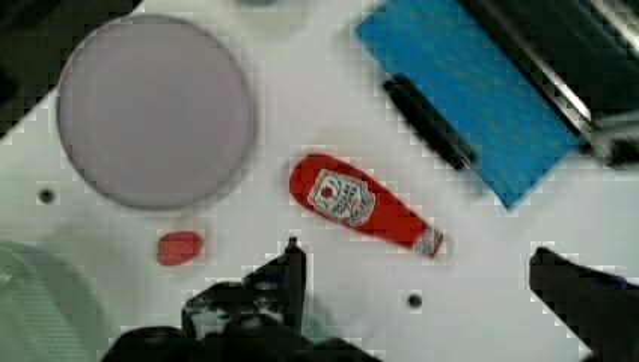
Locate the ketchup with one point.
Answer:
(362, 205)

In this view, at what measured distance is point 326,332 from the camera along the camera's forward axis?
58.1 cm
